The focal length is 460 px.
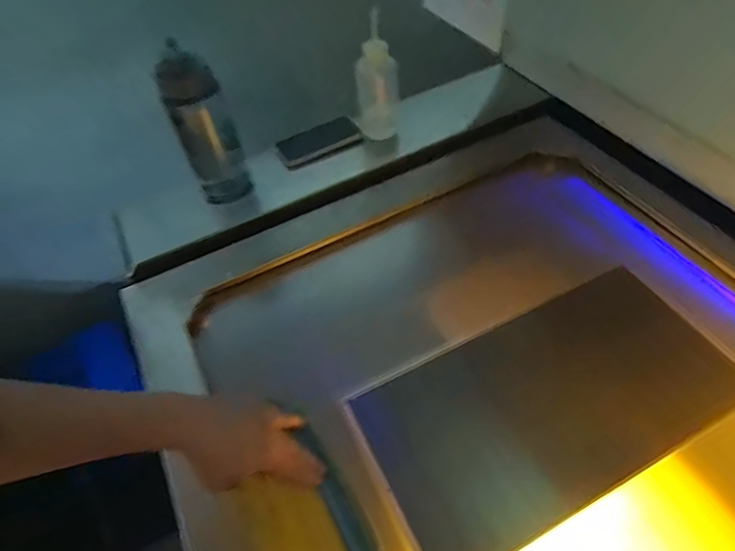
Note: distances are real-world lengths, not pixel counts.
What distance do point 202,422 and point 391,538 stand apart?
24.1 cm

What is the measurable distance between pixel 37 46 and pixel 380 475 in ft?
2.385

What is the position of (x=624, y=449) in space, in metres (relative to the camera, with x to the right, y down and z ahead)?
(0.357, 0.242, 0.639)

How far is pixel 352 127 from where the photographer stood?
84.5cm

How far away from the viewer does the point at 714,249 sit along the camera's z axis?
867mm

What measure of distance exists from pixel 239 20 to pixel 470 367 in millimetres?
654

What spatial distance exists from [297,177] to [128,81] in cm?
33.5

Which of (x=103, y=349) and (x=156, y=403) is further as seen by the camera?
(x=103, y=349)

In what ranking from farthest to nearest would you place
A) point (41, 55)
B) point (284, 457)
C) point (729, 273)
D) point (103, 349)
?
1. point (103, 349)
2. point (729, 273)
3. point (41, 55)
4. point (284, 457)

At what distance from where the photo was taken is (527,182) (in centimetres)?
89.9

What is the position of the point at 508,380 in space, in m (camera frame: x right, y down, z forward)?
(0.210, 0.157, 0.687)

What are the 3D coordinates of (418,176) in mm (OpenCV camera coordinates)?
(91, -179, 830)

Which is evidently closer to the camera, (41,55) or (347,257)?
(41,55)

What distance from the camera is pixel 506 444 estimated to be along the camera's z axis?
67.9cm

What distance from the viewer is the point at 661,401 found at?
634mm

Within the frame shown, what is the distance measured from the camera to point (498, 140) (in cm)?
87.3

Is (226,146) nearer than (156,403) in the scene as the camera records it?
No

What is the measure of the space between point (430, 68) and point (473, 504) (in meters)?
0.824

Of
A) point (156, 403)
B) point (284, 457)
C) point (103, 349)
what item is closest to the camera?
point (156, 403)

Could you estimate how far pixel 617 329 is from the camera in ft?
2.157

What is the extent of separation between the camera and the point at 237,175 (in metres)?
0.821

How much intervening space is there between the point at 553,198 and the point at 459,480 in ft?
1.862

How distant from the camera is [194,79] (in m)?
0.658
